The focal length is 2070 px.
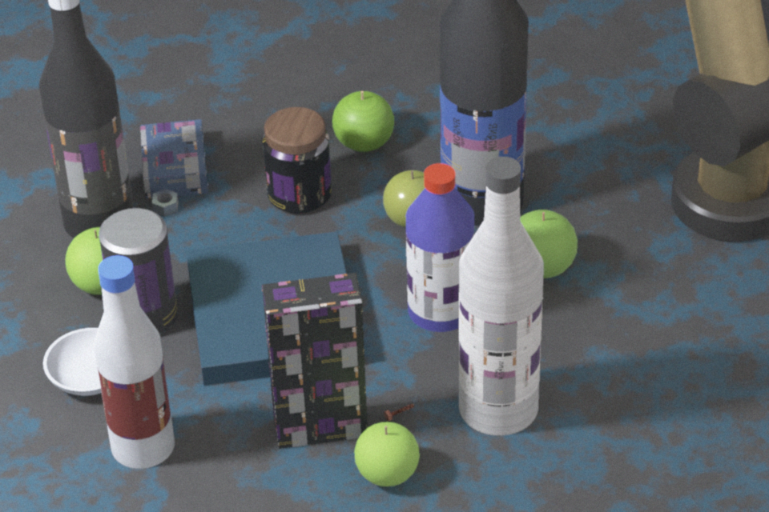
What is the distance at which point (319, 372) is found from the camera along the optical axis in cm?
189.5

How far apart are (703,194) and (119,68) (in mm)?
699

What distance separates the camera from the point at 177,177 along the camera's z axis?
2209 mm

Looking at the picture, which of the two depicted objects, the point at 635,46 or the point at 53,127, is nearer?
the point at 53,127

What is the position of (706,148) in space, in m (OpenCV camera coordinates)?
(0.326, -0.109, 2.097)

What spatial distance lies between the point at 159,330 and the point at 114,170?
181mm

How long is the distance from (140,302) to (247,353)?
11.8cm

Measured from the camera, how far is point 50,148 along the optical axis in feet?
6.938

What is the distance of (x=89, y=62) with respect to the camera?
2.043m

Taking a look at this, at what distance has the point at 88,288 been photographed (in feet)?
6.853

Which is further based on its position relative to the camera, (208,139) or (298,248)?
(208,139)

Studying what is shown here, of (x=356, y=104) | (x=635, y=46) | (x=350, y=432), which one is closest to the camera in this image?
(x=350, y=432)

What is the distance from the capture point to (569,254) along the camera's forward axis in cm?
208.7

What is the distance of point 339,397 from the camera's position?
1921 millimetres

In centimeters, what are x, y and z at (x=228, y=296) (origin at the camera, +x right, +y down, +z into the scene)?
(-15.6, 4.0, 207.3)

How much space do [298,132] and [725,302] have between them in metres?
0.471

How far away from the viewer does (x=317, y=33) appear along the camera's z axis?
243.6cm
